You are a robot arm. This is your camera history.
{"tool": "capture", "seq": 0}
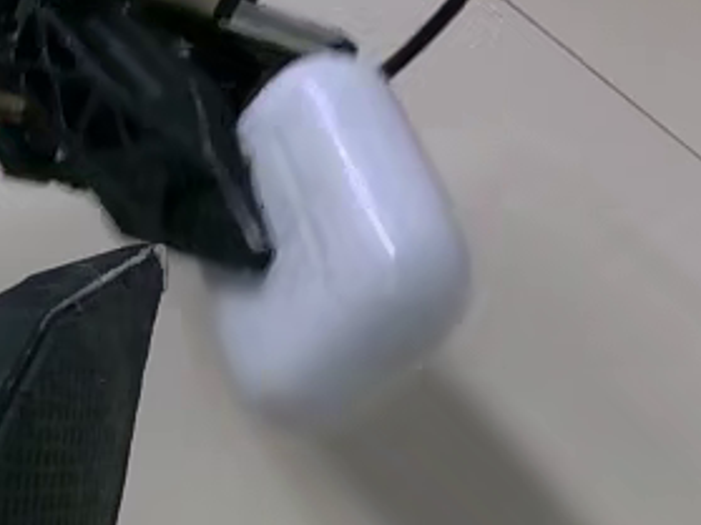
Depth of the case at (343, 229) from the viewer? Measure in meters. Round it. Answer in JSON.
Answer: {"estimate_m": 0.13}
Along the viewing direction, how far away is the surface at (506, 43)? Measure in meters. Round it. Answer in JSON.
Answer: {"estimate_m": 0.44}
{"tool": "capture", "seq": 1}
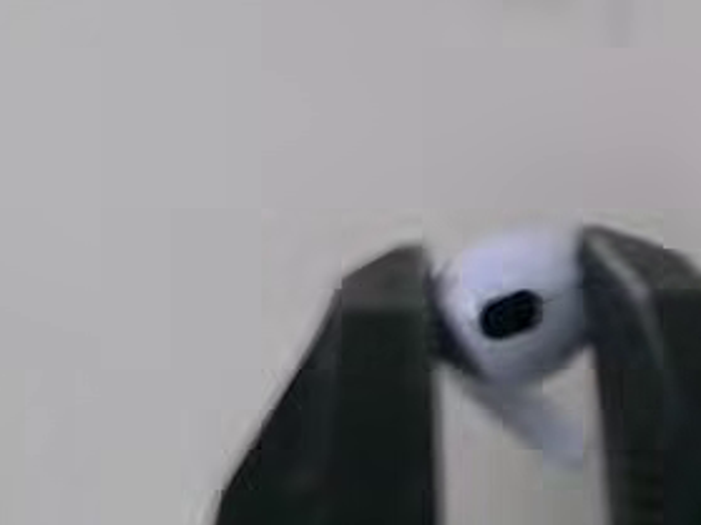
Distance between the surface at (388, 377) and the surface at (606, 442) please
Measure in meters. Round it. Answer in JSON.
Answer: {"estimate_m": 0.02}
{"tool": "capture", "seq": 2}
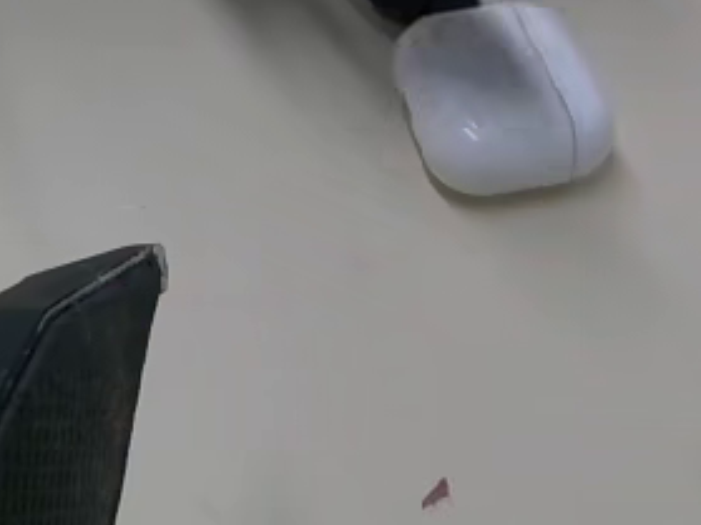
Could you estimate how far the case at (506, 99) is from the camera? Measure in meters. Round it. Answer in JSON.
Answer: {"estimate_m": 0.21}
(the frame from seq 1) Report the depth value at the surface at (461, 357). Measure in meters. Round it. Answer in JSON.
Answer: {"estimate_m": 0.09}
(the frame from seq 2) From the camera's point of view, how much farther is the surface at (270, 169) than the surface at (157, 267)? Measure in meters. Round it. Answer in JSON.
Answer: {"estimate_m": 0.12}
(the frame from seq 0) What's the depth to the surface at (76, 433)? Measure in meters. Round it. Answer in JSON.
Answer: {"estimate_m": 0.08}
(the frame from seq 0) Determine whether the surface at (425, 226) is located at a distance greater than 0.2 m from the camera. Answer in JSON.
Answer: {"estimate": false}
